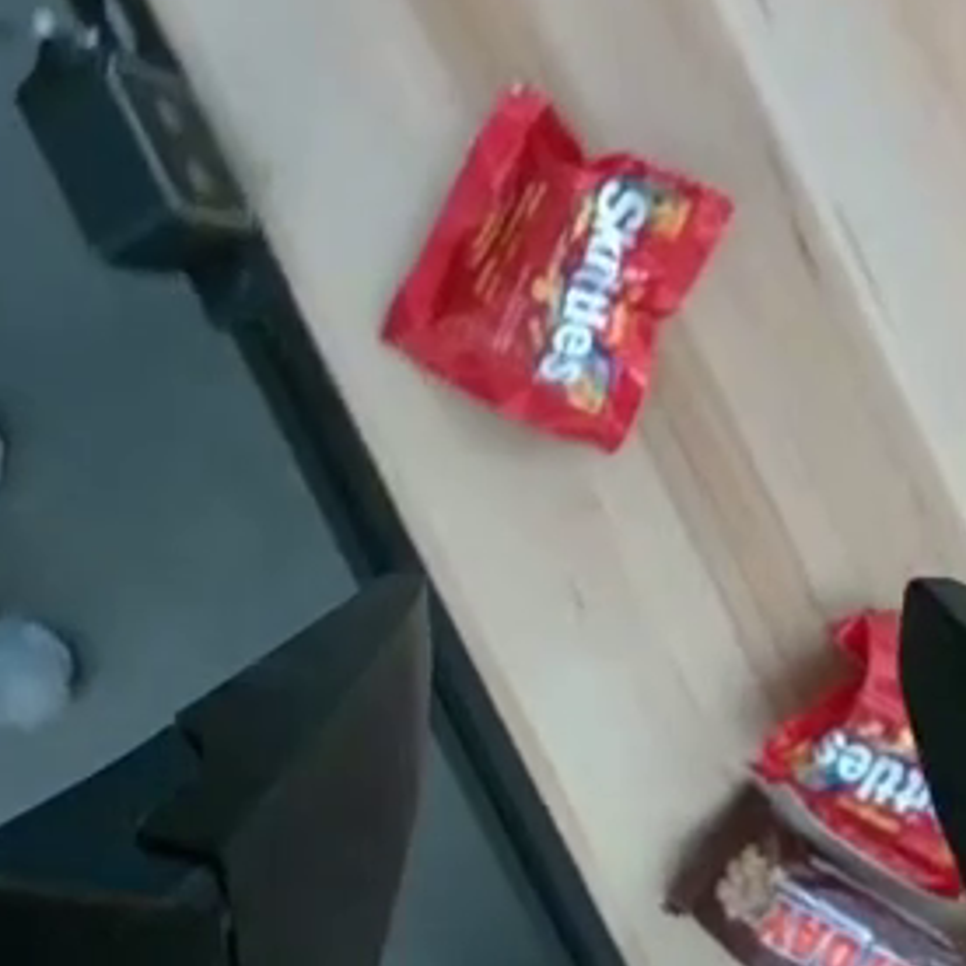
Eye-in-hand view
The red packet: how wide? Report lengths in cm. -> Maybe 6.9 cm.
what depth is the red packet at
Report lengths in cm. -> Close to 29.7 cm.
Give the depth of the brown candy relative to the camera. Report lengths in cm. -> Looks like 30.0 cm.
